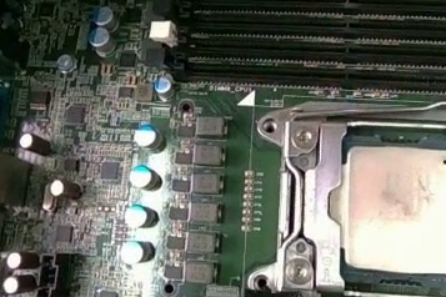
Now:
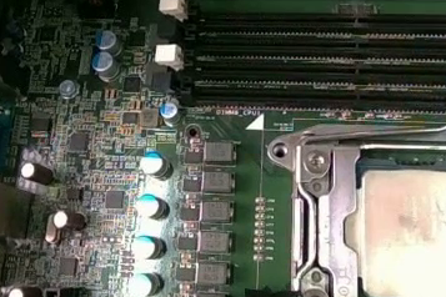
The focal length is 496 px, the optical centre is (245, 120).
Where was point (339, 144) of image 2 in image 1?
[326, 120]
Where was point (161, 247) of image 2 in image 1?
[153, 217]
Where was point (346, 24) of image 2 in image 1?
[338, 4]
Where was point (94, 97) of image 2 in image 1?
[91, 72]
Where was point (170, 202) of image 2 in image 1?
[163, 174]
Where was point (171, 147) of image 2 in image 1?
[165, 121]
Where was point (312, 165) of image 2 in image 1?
[300, 140]
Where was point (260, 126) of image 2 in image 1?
[251, 102]
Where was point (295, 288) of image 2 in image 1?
[280, 258]
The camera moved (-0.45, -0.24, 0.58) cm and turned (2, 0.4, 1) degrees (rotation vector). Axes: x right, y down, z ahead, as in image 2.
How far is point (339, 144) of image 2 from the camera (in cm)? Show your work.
Same point in image 1: (326, 120)
Lens distortion: small
Without the rotation = (326, 120) rotated by (-2, -0.4, -1) degrees = (323, 136)
Shift in x = 323 - 339 = -16 px
Pixels from centre = 323 - 245 = 78 px
Depth = (focal length · move right - pixels from centre · move ahead) / shift = (496 · (-0.45) - 78 · 0.58) / (-16) = (-223.2 - 45.24) / (-16) = -268.44 / (-16) = 16.8 cm
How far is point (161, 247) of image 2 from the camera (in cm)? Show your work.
Same point in image 1: (153, 217)
Lens distortion: small
Without the rotation = (153, 217) rotated by (-2, -0.4, -1) degrees = (151, 237)
Shift in x = 151 - 161 = -10 px
Pixels from centre = 151 - 245 = -94 px
Depth = (focal length · move right - pixels from centre · move ahead) / shift = (496 · (-0.45) - (-94) · 0.58) / (-10) = (-223.2 - (-54.52)) / (-10) = -168.68 / (-10) = 16.9 cm
